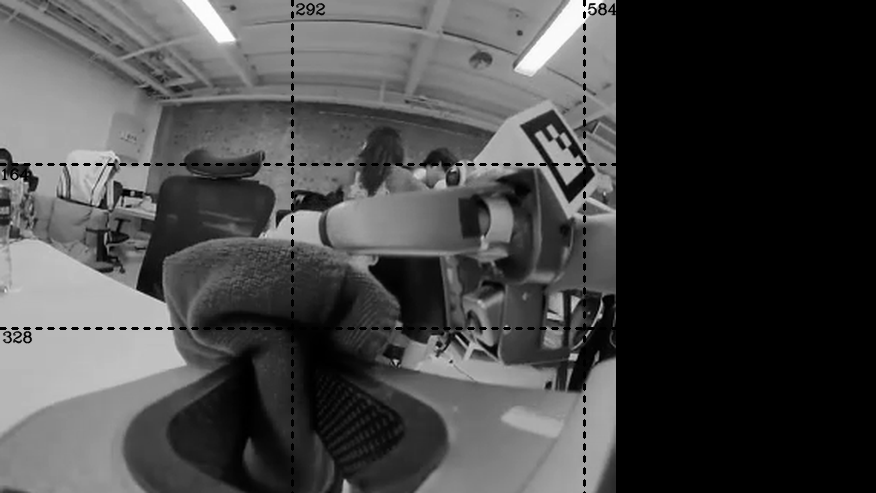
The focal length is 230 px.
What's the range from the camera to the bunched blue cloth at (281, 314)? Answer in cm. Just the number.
8
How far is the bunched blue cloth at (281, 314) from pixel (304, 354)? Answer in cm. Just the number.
2
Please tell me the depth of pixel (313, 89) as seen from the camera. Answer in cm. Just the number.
260
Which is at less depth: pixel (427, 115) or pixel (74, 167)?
pixel (74, 167)
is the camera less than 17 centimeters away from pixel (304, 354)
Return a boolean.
True
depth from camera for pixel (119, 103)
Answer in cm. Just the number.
226
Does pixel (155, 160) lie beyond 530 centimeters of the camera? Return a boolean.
False
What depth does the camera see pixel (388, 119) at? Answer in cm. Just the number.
260
